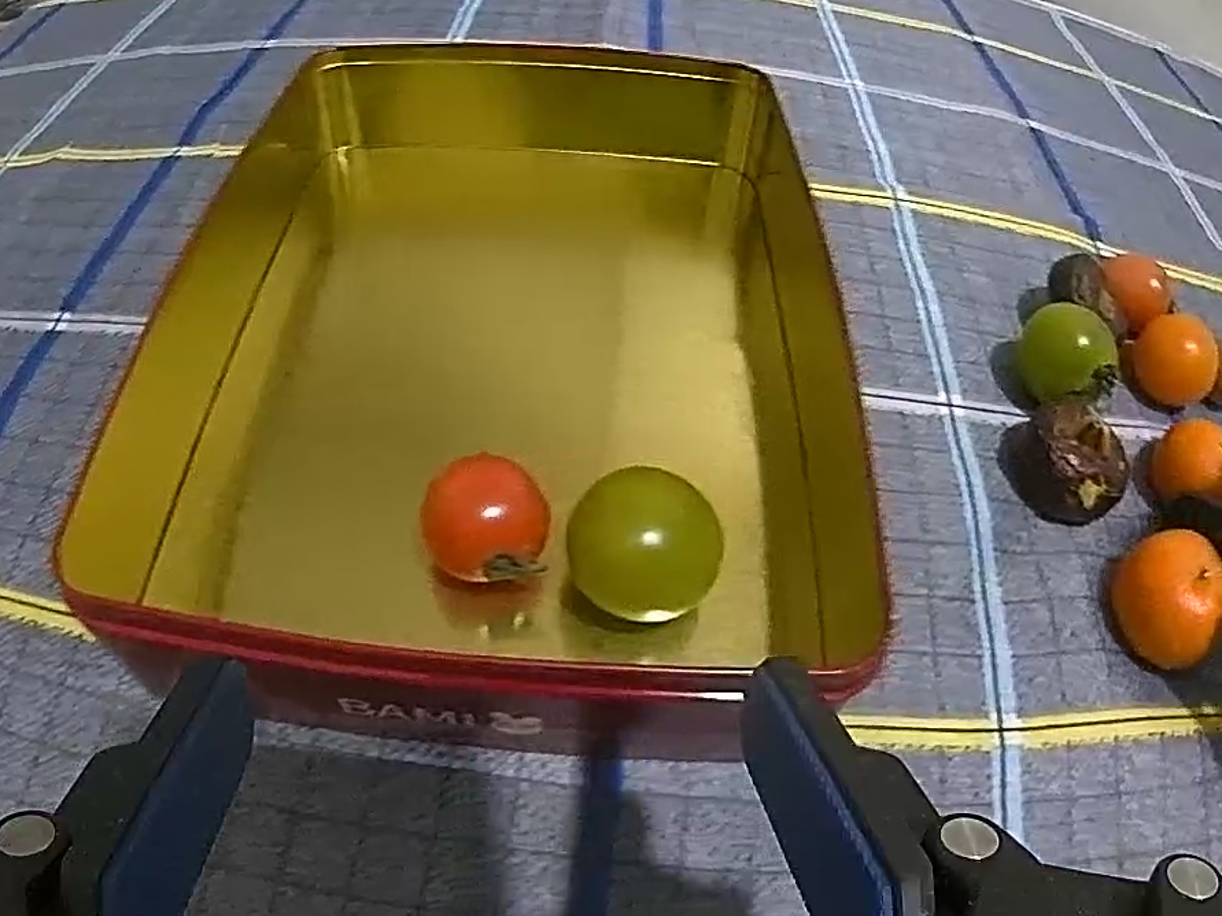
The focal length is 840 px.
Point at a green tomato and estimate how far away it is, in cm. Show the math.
Pixel: (645, 543)
Edges: (644, 465), (644, 628)
Size in the image = 628 − 465 = 163 px
Actual size ≈ 3.8 cm
Distance from the camera = focal length × actual size ÷ size in the image = 840 × 3.8 ÷ 163 = 19.6 cm
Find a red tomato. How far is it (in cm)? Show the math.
Pixel: (486, 516)
Edges: (485, 451), (485, 587)
Size in the image = 587 − 451 = 136 px
Actual size ≈ 3.2 cm
Distance from the camera = focal length × actual size ÷ size in the image = 840 × 3.2 ÷ 136 = 19.8 cm
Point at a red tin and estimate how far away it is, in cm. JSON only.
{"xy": [833, 475], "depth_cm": 19.7}
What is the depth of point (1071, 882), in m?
0.063
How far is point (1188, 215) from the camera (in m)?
0.319
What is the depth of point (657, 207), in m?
0.304
